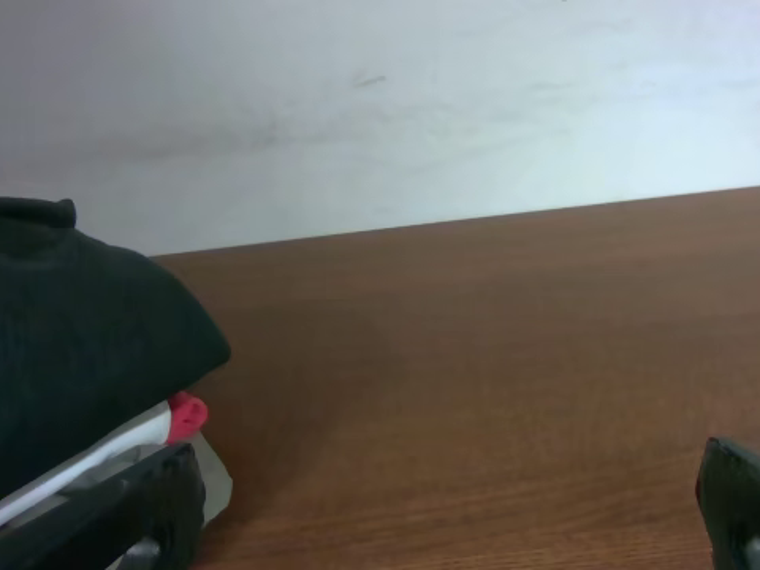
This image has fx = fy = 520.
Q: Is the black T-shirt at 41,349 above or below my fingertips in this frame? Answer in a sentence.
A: In the frame, the black T-shirt at 41,349 is above the fingertips.
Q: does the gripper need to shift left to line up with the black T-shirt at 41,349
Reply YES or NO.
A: YES.
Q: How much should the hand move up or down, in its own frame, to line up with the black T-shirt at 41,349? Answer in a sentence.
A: Move the gripper 1.7 inches down.
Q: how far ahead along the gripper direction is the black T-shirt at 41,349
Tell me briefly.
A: Roughly 4.2 inches ahead of the tips.
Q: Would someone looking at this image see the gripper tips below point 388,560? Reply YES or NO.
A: NO.
